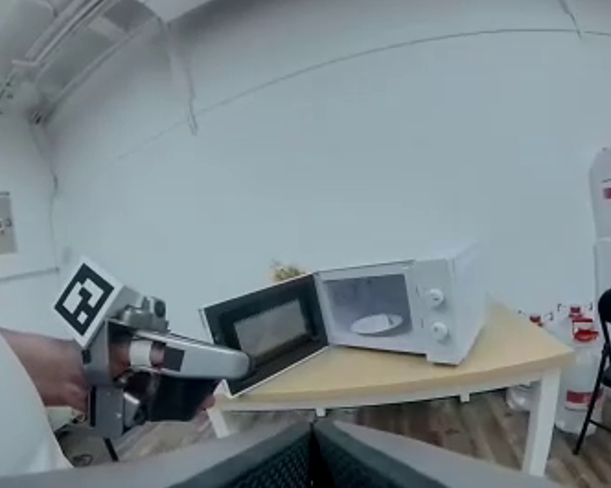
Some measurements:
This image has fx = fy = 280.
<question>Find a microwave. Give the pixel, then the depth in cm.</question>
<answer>(374, 308), 71 centimetres</answer>
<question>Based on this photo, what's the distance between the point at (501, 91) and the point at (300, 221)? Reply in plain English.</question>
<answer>The distance is about 138 centimetres.</answer>
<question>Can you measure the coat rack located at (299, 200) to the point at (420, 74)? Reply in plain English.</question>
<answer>I'd need a view that shows the coat rack, and this one doesn't.</answer>
